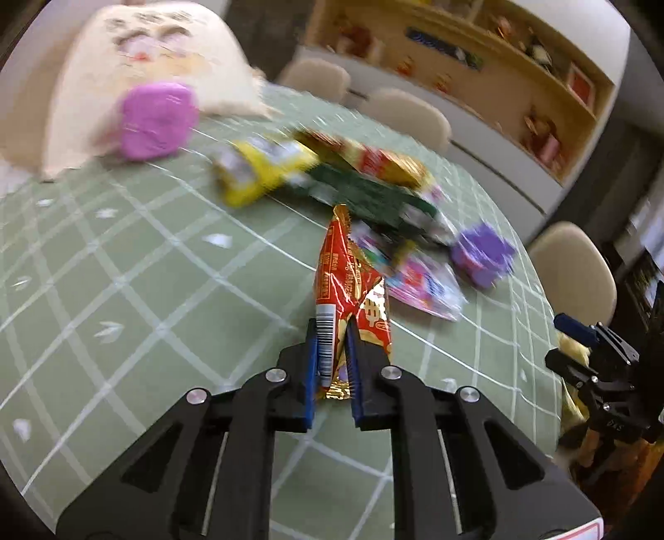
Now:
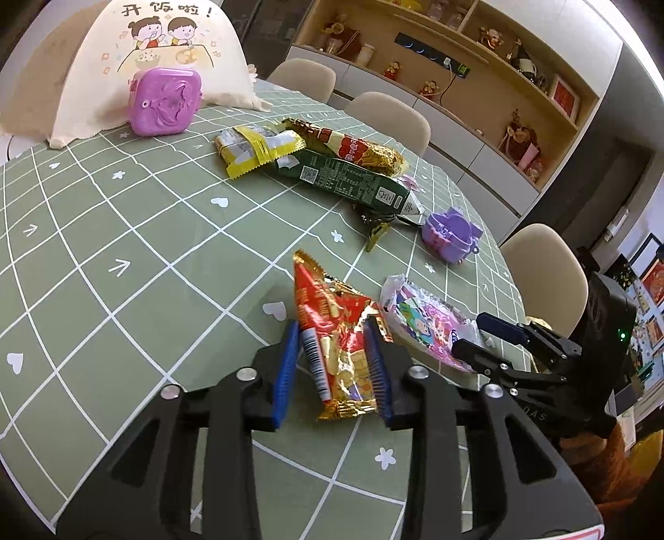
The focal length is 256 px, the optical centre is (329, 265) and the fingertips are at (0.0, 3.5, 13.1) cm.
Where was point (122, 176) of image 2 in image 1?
[113, 214]
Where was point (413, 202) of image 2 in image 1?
[441, 220]
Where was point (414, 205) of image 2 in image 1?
[443, 224]
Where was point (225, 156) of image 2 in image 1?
[225, 179]
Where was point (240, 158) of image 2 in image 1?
[241, 181]
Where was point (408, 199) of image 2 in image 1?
[436, 217]
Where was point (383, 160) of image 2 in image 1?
[406, 172]
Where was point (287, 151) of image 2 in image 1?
[297, 169]
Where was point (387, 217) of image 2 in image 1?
[411, 237]
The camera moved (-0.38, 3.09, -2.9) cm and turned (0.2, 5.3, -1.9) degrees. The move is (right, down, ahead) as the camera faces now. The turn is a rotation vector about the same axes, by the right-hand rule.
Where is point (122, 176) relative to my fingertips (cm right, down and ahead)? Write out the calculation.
In image 1: (113, 214)
Lens distortion: noticeable, but triangulation still works here
Without the rotation = (113, 214) rotated by (-0.2, -5.3, 1.9) degrees = (71, 202)
Disparity in x = 71 − 122 = -51 px
Pixels from centre = 71 − 329 = -258 px
Depth = (focal length × move right − pixels from centre × move ahead) / disparity = (256 × (-0.38) − (-258) × (-2.9)) / (-51) = (-97.28 − 748.2) / (-51) = -845.48 / (-51) = 16.6 cm
Right of the camera ≈ -19.1 cm
Down from the camera ≈ -8.2 cm
From the fingertips = (right, down, depth) − fingertips = (-19.1, -8.2, 16.6) − (0.0, 3.5, 13.1) = (-19.1, -11.7, 3.5) cm
Would closing now pinch that exact spot? no
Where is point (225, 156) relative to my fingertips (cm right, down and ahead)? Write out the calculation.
In image 1: (225, 179)
Lens distortion: too large to triangulate
Estimated depth ≈ 22.1 cm
Right of the camera ≈ -10.3 cm
Down from the camera ≈ -10.8 cm
From the fingertips = (right, down, depth) − fingertips = (-10.3, -10.8, 22.1) − (0.0, 3.5, 13.1) = (-10.3, -14.3, 9.0) cm
Would closing now pinch that exact spot? no
